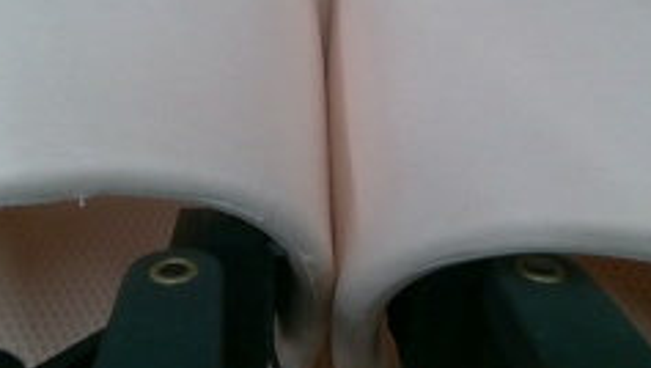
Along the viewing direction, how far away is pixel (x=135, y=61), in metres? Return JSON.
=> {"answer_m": 0.083}
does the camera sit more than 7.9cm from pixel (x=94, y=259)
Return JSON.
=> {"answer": true}
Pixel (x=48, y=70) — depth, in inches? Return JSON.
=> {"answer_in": 3.1}
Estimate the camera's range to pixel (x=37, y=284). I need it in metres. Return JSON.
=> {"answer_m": 0.135}
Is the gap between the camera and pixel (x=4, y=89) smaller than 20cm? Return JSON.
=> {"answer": true}
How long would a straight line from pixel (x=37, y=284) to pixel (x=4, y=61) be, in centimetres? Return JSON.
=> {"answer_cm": 7.1}
